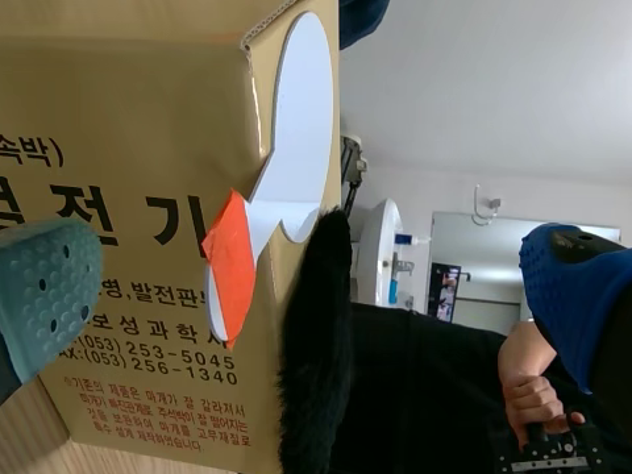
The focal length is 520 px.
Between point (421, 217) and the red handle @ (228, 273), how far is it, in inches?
98.3

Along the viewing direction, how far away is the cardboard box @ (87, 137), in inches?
5.2

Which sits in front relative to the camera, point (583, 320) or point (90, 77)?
point (583, 320)

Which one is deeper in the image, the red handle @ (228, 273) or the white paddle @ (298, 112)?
white paddle

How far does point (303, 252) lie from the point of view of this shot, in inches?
6.9

